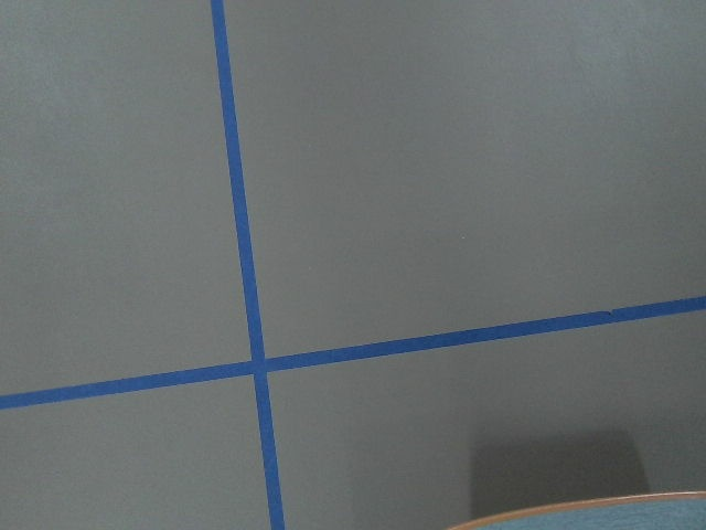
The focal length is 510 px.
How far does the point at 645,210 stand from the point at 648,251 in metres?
0.03

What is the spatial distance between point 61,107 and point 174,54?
10.1 cm

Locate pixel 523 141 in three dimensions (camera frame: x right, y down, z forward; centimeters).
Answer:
(13.5, -9.9, 40.4)

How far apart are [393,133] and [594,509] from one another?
29.7 cm

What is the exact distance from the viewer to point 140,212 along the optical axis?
40.3 cm

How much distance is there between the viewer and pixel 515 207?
0.40m

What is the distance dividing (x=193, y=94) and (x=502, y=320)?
0.30 meters

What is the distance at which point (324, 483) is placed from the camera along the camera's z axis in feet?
1.25

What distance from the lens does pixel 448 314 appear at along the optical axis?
0.39 m

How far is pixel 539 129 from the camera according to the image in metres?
0.41

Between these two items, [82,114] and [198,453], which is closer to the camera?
[198,453]

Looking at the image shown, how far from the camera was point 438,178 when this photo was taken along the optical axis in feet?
1.32

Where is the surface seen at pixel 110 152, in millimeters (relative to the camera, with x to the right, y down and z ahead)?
(-193, -91, 408)

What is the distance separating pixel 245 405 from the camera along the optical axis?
1.270 feet

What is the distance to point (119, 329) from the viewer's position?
0.39m

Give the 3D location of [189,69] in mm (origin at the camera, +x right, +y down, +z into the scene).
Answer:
(-132, -160, 414)

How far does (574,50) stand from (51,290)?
0.46m

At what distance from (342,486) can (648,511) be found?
20.3cm

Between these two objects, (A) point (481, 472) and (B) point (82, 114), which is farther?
(B) point (82, 114)

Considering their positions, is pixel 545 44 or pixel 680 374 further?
pixel 545 44

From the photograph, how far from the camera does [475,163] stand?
403mm
